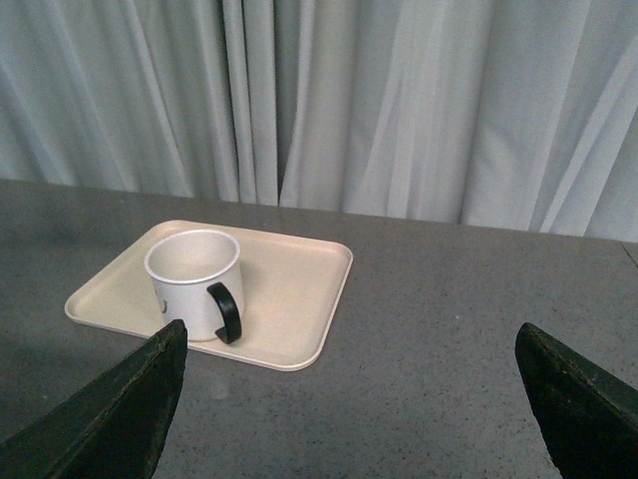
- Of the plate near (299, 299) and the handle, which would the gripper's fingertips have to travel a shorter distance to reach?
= handle
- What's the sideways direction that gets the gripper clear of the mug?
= right
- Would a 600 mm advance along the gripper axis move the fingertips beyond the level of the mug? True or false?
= True
